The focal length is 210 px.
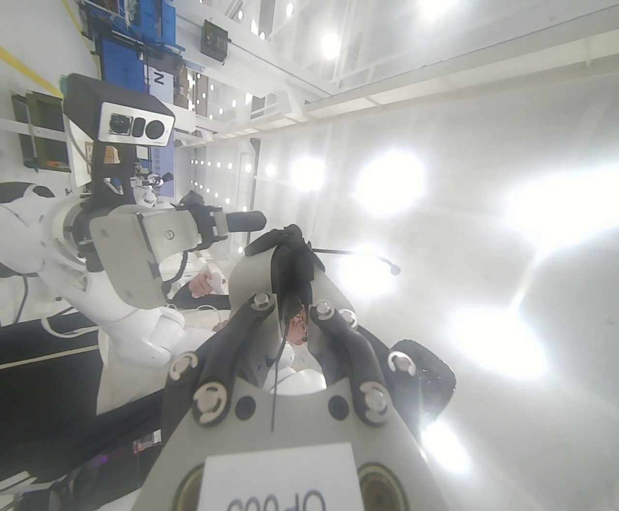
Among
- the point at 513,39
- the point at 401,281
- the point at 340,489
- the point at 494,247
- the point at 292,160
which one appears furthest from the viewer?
the point at 292,160

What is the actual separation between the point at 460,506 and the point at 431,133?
3625 mm

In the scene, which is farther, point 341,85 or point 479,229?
point 341,85

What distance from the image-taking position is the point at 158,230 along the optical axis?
0.170 meters

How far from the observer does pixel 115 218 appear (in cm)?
13.9

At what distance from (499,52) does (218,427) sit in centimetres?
224.5

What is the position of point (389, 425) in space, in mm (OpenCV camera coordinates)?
(26, 48, 61)

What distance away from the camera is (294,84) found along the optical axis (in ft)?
8.898

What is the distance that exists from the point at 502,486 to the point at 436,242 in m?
2.141

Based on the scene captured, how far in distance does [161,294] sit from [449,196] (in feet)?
8.363

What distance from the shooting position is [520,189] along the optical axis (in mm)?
1657

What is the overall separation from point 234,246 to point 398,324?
15.418 feet

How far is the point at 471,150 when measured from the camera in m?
1.956

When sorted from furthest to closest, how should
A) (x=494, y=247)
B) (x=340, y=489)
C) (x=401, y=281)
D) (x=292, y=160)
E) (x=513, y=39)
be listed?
(x=292, y=160) > (x=401, y=281) > (x=494, y=247) > (x=513, y=39) > (x=340, y=489)

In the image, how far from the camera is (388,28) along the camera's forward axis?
98.56 inches

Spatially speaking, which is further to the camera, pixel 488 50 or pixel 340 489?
pixel 488 50

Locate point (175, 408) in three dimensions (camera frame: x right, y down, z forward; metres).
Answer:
(-0.039, 0.049, 0.069)

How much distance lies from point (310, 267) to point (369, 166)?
2.919 m

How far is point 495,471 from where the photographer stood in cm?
187.2

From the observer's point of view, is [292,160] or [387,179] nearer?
[387,179]

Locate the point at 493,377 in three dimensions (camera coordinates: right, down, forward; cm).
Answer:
(170.1, 107.4, 187.9)

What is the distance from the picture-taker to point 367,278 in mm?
2948

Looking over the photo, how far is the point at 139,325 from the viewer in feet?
1.273
